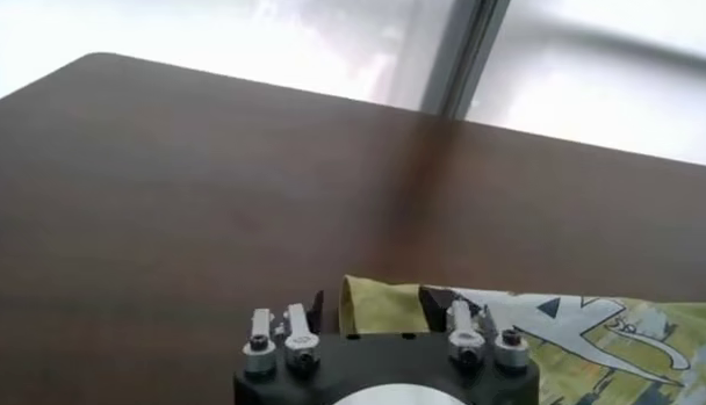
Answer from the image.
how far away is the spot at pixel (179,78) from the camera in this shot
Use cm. roughly 47.5 cm
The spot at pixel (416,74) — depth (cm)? roughly 71.0 cm
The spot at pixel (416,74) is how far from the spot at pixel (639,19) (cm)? roughly 42.3 cm
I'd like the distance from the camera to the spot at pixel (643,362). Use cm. roughly 23.1 cm
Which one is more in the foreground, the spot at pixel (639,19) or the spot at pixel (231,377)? the spot at pixel (231,377)
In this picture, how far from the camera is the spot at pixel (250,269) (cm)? roughly 25.0 cm
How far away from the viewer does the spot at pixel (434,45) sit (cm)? roughly 68.2 cm
